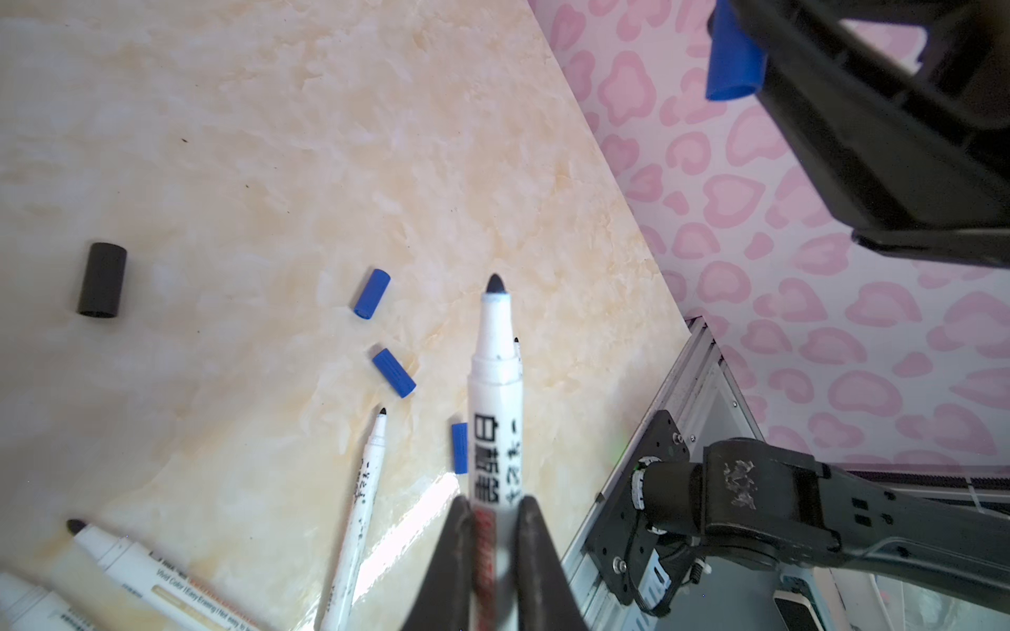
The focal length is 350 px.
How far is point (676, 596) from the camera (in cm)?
37.5
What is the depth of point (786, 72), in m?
0.093
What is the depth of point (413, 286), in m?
0.289
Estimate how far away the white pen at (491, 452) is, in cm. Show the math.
True size ≈ 1.2 cm
Opposite edges: (471, 452), (521, 452)
Size in pixels = 521 - 471 = 50 px
Depth = focal length · true size / size in pixels = 350 · 1.2 / 50 = 8.4 cm
